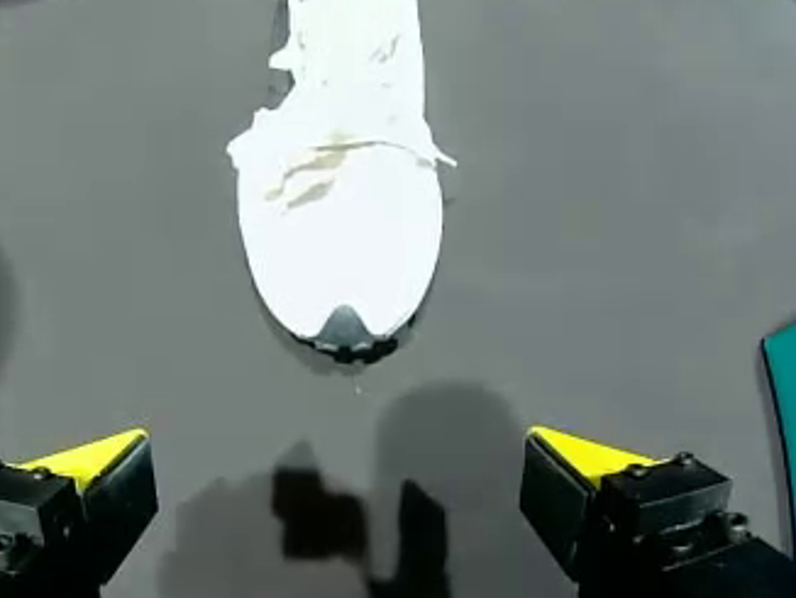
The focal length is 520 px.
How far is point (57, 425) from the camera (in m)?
0.246
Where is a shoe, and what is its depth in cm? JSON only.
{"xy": [335, 167], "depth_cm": 23.6}
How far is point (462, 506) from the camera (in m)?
0.226
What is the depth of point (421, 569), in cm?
21.3
